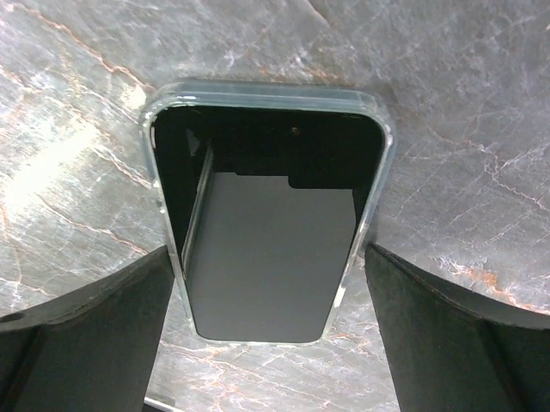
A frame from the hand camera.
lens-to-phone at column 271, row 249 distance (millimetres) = 141
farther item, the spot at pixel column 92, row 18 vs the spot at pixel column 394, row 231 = spot at pixel column 394, row 231
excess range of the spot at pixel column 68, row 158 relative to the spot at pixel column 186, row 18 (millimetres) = 30
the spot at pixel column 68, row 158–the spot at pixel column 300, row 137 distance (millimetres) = 81
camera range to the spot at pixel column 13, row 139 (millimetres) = 110
